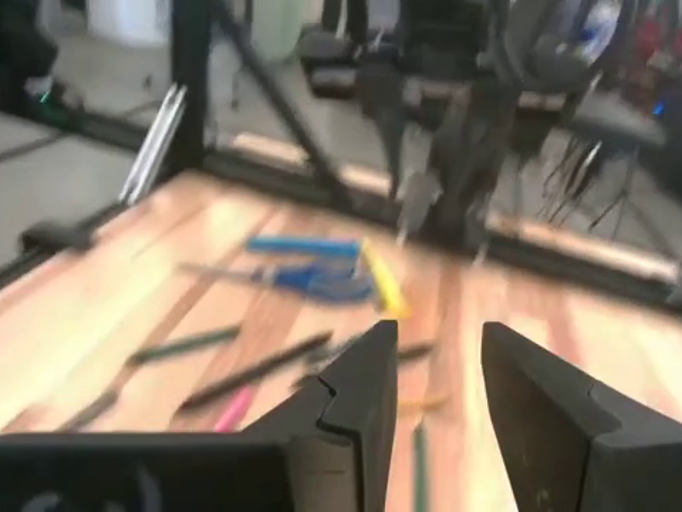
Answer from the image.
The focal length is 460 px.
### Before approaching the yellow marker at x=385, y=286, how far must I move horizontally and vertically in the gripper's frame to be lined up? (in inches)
left by 1.0, down by 6.0

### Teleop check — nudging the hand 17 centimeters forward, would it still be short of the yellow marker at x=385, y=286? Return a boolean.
True

